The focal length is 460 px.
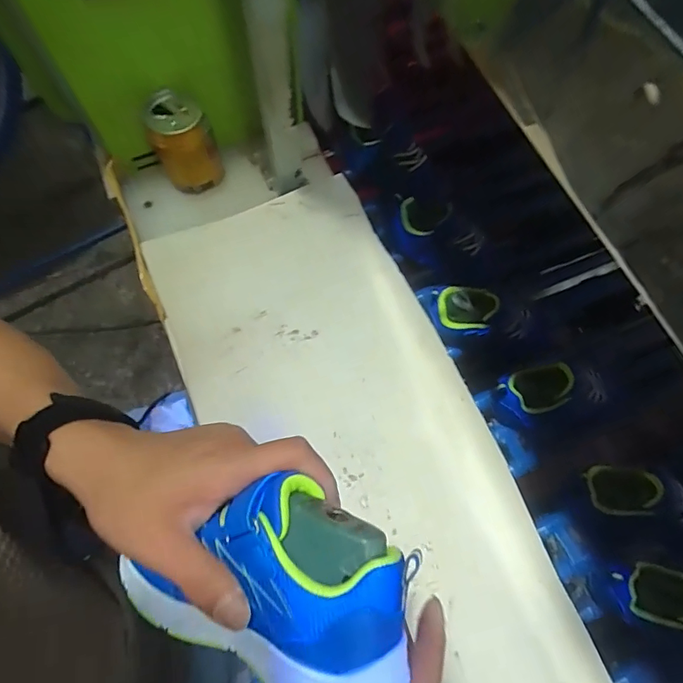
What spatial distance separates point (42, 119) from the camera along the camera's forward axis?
1282mm

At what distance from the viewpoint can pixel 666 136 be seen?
0.605 meters

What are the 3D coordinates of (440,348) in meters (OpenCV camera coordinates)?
(0.098, 0.007, 0.456)

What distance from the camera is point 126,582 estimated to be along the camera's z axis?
0.256 meters

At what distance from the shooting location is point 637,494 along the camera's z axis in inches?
16.64

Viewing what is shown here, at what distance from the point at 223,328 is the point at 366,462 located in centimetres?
19.3

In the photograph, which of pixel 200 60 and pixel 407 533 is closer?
pixel 407 533

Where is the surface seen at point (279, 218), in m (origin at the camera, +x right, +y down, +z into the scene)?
(-0.069, -0.137, 0.509)

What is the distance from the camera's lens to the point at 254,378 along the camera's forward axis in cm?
43.6

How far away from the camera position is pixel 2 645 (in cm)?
33.4

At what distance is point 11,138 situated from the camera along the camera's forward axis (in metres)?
1.318

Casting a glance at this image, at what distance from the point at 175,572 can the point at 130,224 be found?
402 millimetres

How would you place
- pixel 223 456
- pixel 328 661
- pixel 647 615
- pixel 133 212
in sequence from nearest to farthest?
pixel 328 661
pixel 223 456
pixel 647 615
pixel 133 212

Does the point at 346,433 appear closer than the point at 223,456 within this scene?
No

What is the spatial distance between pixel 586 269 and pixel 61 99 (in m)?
0.682

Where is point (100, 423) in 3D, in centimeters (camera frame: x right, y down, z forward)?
(-14.6, 4.9, 27.5)

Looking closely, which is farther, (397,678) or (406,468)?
(406,468)

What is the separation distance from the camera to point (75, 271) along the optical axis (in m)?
1.263

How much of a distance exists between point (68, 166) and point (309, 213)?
53.13 inches

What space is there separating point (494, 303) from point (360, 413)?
183mm

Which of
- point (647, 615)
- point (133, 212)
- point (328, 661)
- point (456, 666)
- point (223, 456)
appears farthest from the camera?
point (133, 212)

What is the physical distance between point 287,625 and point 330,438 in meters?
0.219

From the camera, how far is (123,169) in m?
0.505
